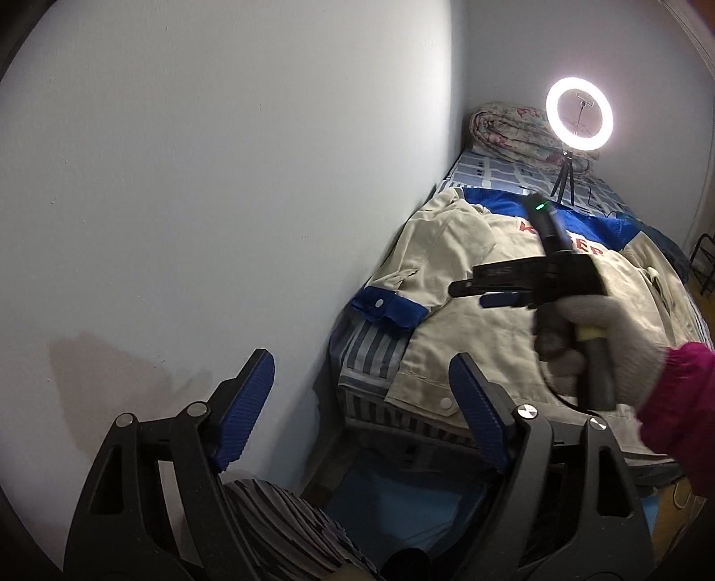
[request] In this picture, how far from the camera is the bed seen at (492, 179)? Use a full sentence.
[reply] Judging by eye, the bed seen at (492, 179) is 0.900 meters from the camera.
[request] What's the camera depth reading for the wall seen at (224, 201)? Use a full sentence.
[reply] In this image, the depth of the wall seen at (224, 201) is roughly 0.169 meters.
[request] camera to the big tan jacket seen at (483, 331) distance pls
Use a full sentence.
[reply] The distance from the camera to the big tan jacket seen at (483, 331) is 0.359 meters.
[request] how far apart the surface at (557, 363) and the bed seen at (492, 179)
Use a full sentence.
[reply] The 3D distance between the surface at (557, 363) and the bed seen at (492, 179) comes to 0.933 meters.
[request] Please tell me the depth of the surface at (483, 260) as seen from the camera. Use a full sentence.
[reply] The surface at (483, 260) lies at roughly 0.480 meters from the camera.
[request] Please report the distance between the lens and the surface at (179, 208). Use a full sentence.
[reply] Along the camera's viewing axis, the surface at (179, 208) is 0.138 meters out.
